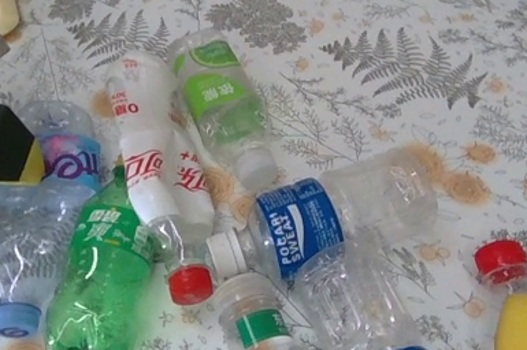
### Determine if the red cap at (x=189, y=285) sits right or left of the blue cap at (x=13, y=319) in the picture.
right

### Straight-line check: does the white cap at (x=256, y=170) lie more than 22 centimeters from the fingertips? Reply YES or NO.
YES

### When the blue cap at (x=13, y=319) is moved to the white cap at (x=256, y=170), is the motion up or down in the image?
up

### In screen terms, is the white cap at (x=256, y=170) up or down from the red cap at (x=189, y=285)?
up

